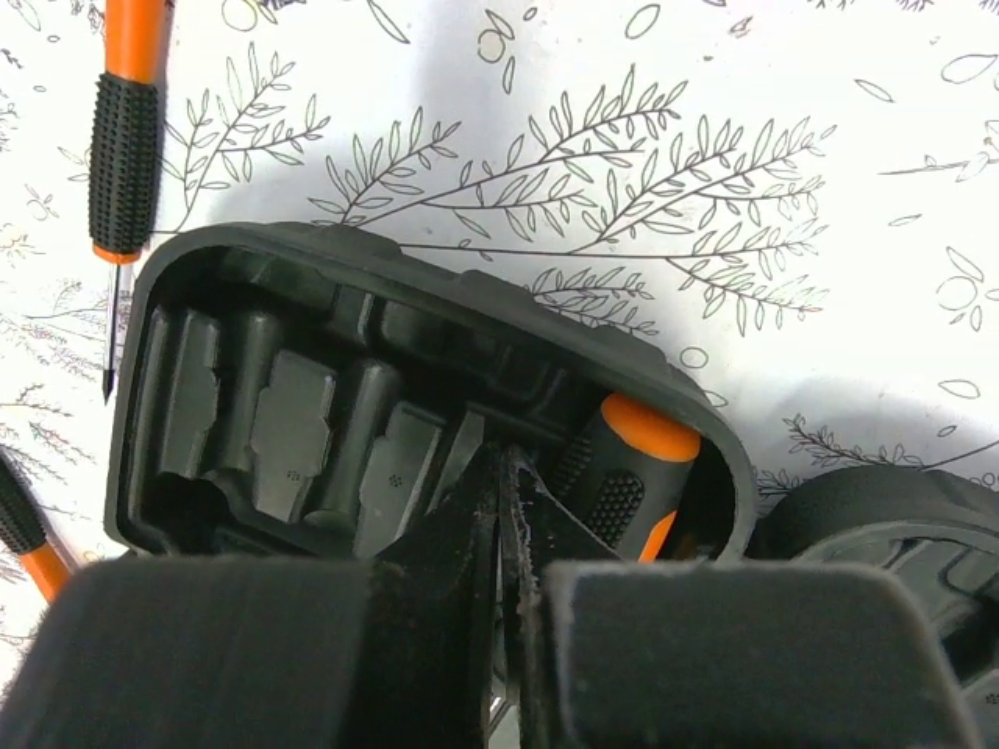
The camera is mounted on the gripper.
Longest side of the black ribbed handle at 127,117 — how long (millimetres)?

Approximately 43 millimetres.

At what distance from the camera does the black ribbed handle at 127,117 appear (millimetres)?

Approximately 135 millimetres.

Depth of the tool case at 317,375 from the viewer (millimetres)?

Approximately 138 millimetres.

